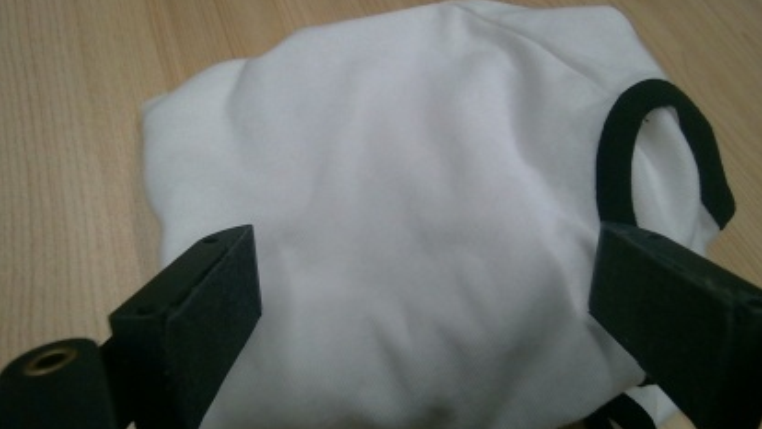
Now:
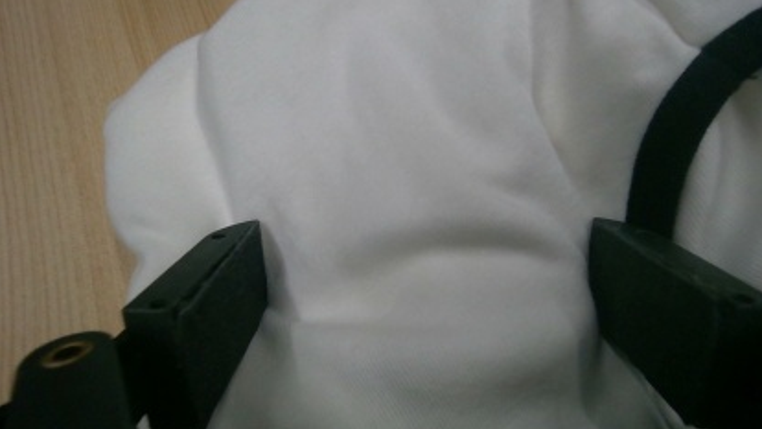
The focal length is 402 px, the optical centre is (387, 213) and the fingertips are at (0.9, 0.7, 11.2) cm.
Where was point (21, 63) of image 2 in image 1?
[46, 43]
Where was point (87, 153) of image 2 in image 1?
[110, 134]
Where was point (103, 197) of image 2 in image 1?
[135, 175]
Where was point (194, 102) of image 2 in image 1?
[231, 109]
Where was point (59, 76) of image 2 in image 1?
[86, 62]
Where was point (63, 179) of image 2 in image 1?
[86, 155]
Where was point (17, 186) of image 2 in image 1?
[40, 156]
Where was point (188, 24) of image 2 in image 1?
[211, 39]
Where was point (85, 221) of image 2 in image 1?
[107, 195]
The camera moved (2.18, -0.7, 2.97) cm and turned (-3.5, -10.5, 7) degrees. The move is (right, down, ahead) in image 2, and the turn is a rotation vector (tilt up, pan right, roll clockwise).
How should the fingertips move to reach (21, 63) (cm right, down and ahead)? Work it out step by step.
In image 1: (46, 43)
Lens distortion: small
Without the rotation = (46, 43) rotated by (3.5, 10.5, -7) degrees = (134, 72)
Shift in x = 134 − 21 = 113 px
Pixels from centre = 134 − 387 = -253 px
Depth = (focal length × move right − pixels from centre × move ahead) / shift = (402 × 2.18 − (-253) × 2.97) / 113 = (876.36 − (-751.41)) / 113 = 1627.77 / 113 = 14.4 cm
Right of the camera ≈ -13.3 cm
Down from the camera ≈ -5.4 cm
From the fingertips = (right, down, depth) − fingertips = (-13.3, -5.4, 14.4) − (0.9, 0.7, 11.2) = (-14.2, -6.1, 3.2) cm
Between the fingers? no
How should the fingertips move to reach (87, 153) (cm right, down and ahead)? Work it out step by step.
In image 1: (110, 134)
Lens distortion: small
Without the rotation = (110, 134) rotated by (3.5, 10.5, -7) degrees = (197, 145)
Shift in x = 197 − 87 = 110 px
Pixels from centre = 197 − 387 = -190 px
Depth = (focal length × move right − pixels from centre × move ahead) / shift = (402 × 2.18 − (-190) × 2.97) / 110 = (876.36 − (-564.3)) / 110 = 1440.66 / 110 = 13.1 cm
Right of the camera = (x − centre x) × depth / focal length = (87 − 387) × 13.1 / 402 = -9.8 cm
Down from the camera = (y − centre y) × depth / focal length = (153 − 213) × 13.1 / 402 = -2.0 cm
From the fingertips = (right, down, depth) − fingertips = (-9.8, -2.0, 13.1) − (0.9, 0.7, 11.2) = (-10.7, -2.7, 1.9) cm
Between the fingers? no
